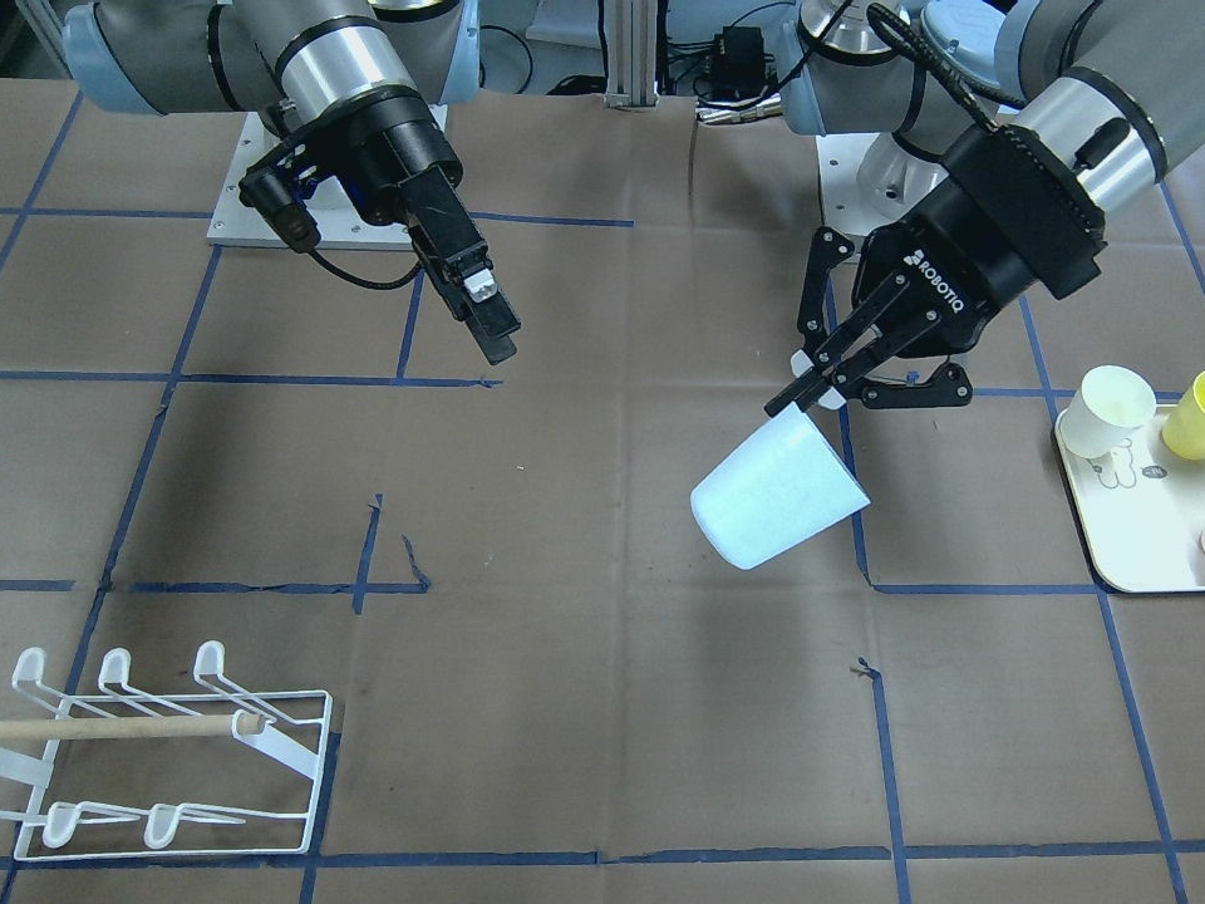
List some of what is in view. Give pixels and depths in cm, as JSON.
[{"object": "aluminium frame post", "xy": [630, 26], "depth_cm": 109.2}, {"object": "white wire cup rack", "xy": [221, 769], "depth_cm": 75.0}]
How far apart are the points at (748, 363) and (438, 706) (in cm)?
48.9
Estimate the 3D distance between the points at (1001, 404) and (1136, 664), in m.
0.31
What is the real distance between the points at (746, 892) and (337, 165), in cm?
63.2
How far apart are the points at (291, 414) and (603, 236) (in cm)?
41.7
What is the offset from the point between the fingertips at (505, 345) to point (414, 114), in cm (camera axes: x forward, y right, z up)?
-3.6, -5.0, 14.2
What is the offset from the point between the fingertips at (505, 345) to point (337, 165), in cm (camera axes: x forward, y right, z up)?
-2.8, -10.2, 11.3
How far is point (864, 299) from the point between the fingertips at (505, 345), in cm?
24.9
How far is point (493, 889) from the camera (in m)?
0.72
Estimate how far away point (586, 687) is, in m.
0.80
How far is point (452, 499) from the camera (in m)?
0.89
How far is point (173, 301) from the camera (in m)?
1.00
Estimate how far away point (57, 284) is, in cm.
100.2
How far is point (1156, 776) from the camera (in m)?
0.79
